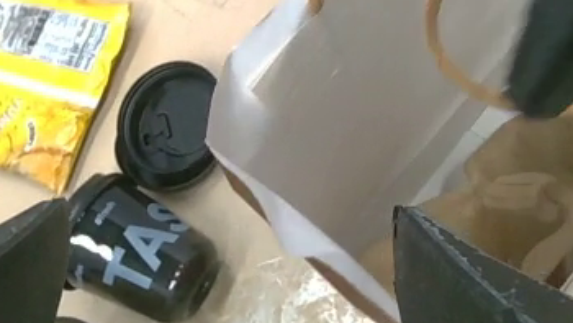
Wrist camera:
sideways move to the black lid at (162, 153) ... Left 6.9 centimeters
left or right the black container at (138, 253) ... Left
tool tip to the black lid at (162, 153) along axis ... 23.1 centimeters
